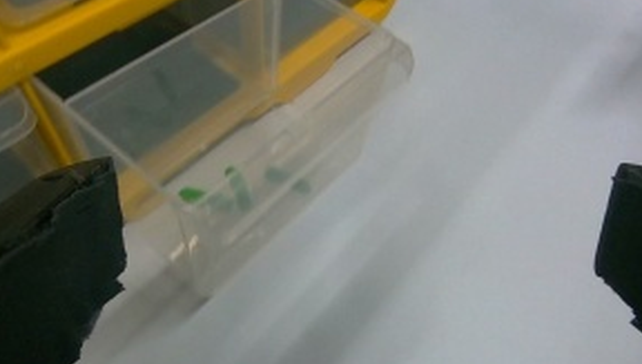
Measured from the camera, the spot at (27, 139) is 19 centimetres away.
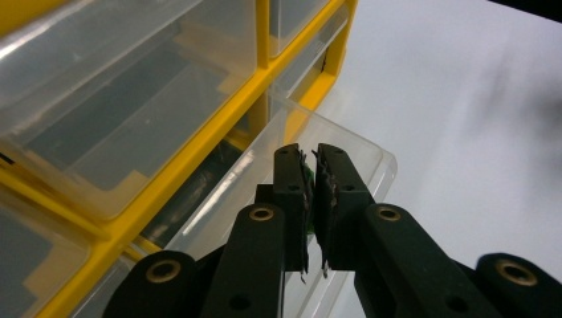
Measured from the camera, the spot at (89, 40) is 7 centimetres away.
